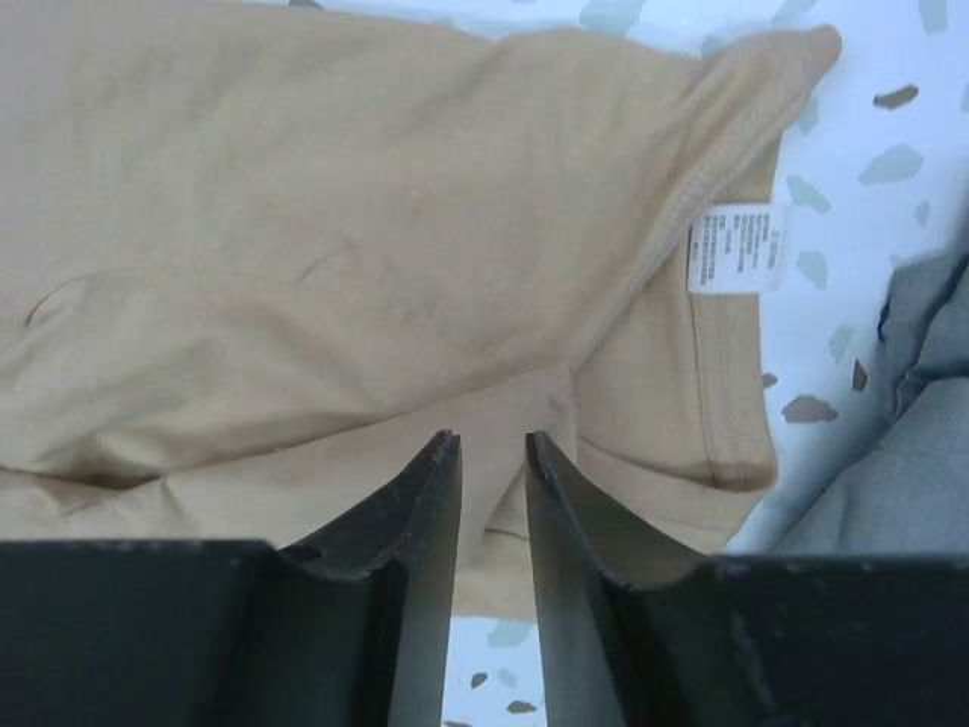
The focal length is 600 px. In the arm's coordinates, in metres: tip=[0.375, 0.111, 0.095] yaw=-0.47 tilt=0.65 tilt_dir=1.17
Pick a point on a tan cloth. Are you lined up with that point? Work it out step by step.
Tan cloth: at (308, 241)
Spot straight below the gripper: (504, 375)
Offset right in the picture ≈ -0.073 m
Offset up in the picture ≈ 0.049 m
Picture right, in the arm's axes = (cos(yaw), sin(yaw)) = (cos(-0.47), sin(-0.47)) = (0.892, -0.453)
Picture up, in the arm's axes = (-sin(yaw), cos(yaw)) = (0.453, 0.892)
Move = offset right * picture right + offset up * picture up = -0.073 * (0.892, -0.453) + 0.049 * (0.453, 0.892) = (-0.043, 0.077) m
Target = tip + move = (0.375, 0.111) + (-0.043, 0.077) = (0.332, 0.188) m
Distance to move = sqrt((-0.043)^2 + 0.077^2) = 0.088 m
Lined up (within 0.02 m)? 0.088 >= 0.02, so no
